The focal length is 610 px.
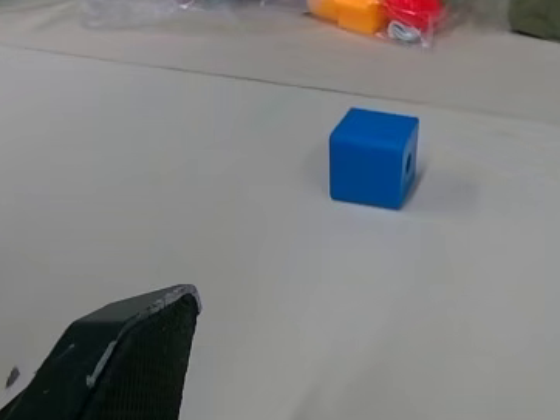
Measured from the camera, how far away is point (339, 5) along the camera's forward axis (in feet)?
1.365

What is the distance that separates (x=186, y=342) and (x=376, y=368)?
76 mm

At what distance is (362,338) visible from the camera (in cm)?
17.0

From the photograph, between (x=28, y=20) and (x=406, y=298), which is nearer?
(x=406, y=298)

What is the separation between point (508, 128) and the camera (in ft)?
0.953

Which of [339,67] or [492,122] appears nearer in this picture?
[492,122]

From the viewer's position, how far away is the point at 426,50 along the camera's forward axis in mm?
407

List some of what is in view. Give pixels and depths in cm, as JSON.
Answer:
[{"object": "blue block", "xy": [373, 159], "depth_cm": 22.4}]

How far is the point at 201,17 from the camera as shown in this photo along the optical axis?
44.9cm

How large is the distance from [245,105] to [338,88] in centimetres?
5.5

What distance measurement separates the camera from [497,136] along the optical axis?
0.282m

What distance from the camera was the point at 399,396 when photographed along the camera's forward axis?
5.93 inches

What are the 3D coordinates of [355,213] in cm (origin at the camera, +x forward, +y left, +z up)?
(23.0, -2.9, -0.2)

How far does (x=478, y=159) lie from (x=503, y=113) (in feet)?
0.216

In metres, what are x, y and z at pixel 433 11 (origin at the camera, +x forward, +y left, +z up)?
(0.398, -0.101, 0.130)

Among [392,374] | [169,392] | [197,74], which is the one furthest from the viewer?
[197,74]

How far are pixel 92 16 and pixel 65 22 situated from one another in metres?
0.026

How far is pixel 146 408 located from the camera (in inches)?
3.10
